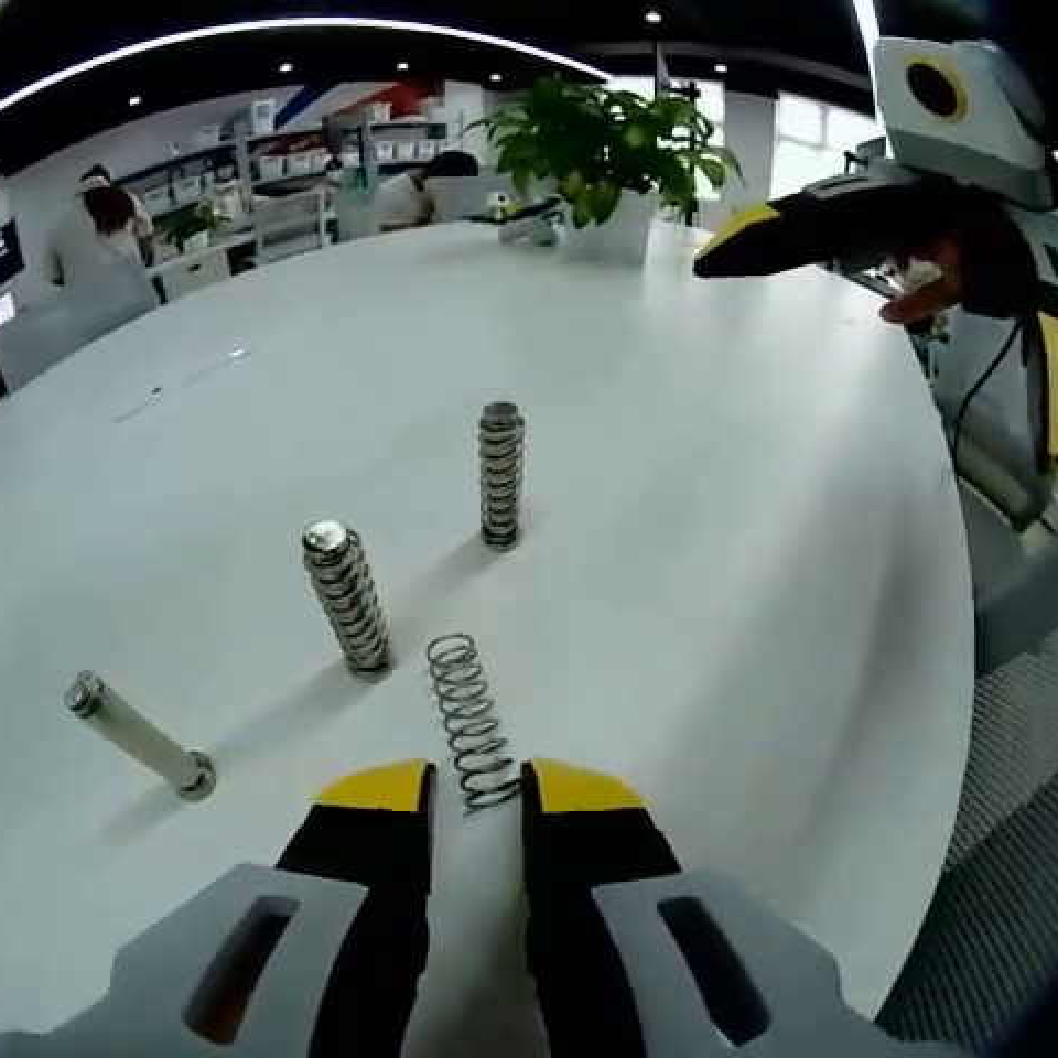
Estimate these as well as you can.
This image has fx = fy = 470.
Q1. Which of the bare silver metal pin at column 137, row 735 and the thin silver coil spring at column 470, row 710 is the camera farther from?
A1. The thin silver coil spring, by depth.

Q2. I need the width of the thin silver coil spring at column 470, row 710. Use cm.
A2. Looks like 1.6 cm.

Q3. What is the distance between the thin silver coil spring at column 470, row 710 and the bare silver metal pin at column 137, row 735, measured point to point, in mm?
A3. About 98 mm, straight-line.

